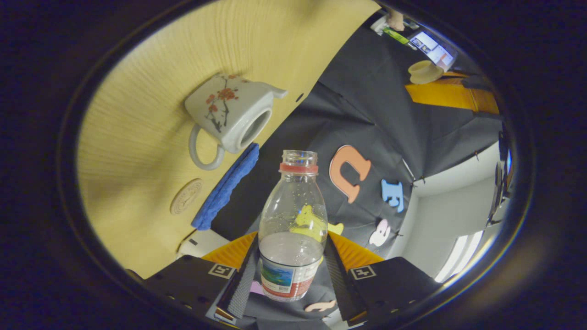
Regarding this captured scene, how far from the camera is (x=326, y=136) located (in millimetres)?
865

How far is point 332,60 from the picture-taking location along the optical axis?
564mm

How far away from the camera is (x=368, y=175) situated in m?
0.956

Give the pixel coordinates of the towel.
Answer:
[224, 189]

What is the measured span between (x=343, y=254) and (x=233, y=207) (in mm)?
638

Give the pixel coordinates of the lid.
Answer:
(424, 72)

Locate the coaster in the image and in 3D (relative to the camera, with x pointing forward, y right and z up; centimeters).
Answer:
[186,196], at (23.9, -22.3, -6.5)

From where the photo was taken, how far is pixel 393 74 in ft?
1.995

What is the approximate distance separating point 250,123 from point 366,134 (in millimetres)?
1094

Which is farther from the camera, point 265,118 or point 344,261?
point 265,118

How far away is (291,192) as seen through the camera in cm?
11.3

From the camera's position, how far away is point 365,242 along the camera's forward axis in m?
0.835

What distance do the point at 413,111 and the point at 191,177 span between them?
1.271 metres

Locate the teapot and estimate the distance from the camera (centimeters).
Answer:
[228, 117], 10.3 centimeters

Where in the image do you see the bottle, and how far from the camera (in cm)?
[292, 229], 10.2 cm

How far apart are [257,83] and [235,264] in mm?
171

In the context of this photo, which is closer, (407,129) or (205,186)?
(205,186)

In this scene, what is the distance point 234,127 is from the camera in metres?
0.105

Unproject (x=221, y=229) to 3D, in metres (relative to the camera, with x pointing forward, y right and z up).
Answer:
(0.580, -0.345, -0.323)

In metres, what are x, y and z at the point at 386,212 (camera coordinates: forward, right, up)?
(0.973, 0.730, -0.396)

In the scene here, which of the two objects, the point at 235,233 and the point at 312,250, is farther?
the point at 235,233

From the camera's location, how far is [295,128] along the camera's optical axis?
807mm
